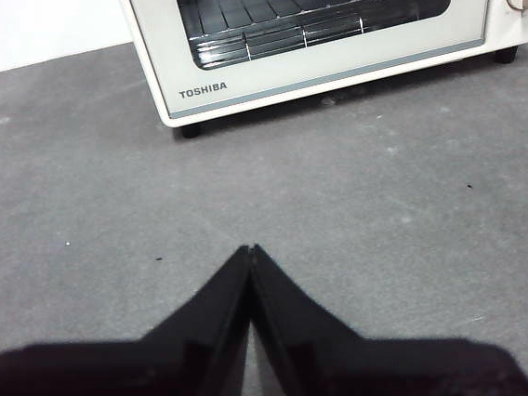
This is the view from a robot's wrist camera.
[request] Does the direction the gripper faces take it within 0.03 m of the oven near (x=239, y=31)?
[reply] No
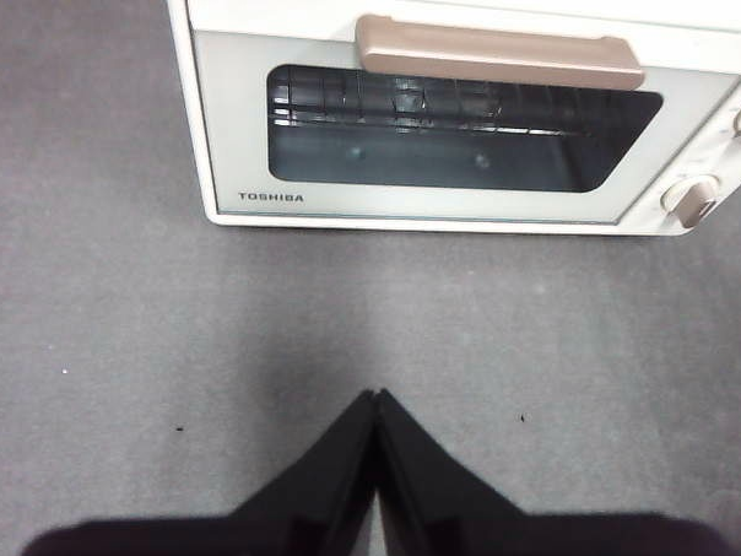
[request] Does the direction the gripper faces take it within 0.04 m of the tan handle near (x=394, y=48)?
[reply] No
